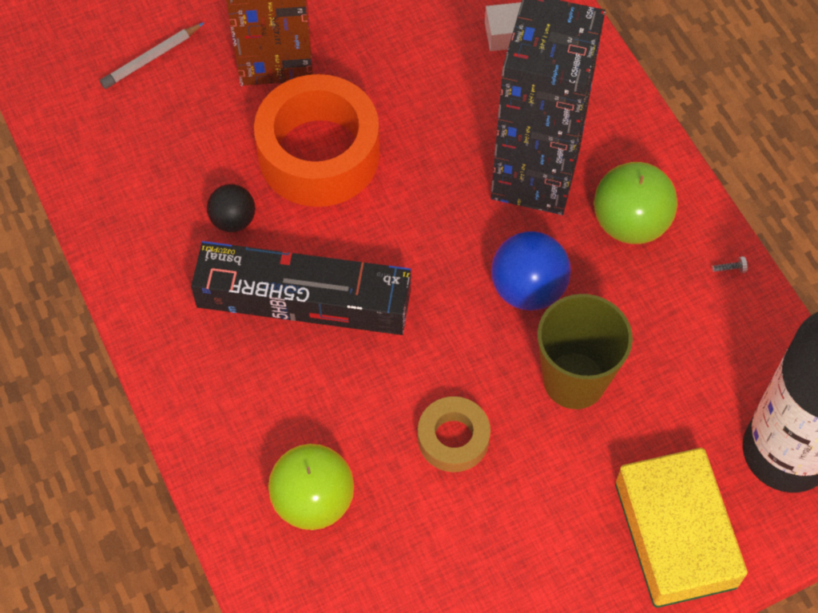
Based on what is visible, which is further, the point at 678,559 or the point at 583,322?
the point at 583,322

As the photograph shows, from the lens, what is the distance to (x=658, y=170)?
4.318ft

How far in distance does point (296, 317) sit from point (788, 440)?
42.4cm

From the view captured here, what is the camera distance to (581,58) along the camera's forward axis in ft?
3.914

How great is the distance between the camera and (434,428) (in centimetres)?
124.8

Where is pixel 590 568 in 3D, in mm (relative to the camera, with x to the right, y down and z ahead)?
(145, 210, 1213)

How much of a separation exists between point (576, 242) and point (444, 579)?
331mm

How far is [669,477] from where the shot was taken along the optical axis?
3.957 ft

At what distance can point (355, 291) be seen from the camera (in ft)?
4.202

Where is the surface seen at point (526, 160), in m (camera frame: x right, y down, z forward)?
(0.101, -0.125, 1.299)

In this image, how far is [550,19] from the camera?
1210mm

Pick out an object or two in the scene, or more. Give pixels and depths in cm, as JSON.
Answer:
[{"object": "bolt", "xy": [732, 266], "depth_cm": 132.8}]

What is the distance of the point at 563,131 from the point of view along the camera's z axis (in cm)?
124.6

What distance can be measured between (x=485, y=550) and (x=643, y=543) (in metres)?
0.127

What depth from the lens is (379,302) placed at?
1.276 m

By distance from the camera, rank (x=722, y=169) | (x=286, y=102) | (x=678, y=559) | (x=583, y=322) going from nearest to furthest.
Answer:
(x=678, y=559), (x=583, y=322), (x=286, y=102), (x=722, y=169)

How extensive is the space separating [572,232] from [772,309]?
0.612ft
